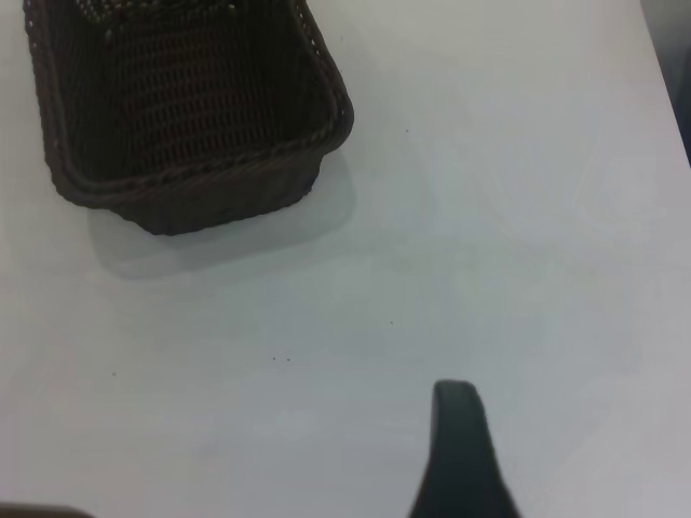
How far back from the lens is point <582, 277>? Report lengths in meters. 0.502
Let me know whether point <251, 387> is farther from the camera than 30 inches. No.
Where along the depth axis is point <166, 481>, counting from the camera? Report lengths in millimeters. 415
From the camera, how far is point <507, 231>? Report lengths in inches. 20.5
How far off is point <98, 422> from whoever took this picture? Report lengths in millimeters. 432
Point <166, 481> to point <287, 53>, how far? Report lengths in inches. 12.6
